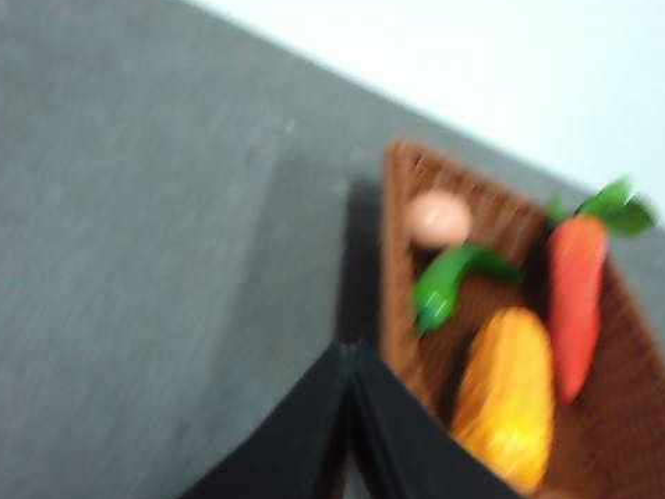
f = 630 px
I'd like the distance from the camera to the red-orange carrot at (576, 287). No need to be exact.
44 cm or so.
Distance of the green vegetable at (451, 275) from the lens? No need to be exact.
Looks like 40 cm.
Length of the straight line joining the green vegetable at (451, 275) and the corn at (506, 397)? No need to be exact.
It's about 11 cm.
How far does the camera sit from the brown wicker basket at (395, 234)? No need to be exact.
36 cm from the camera.
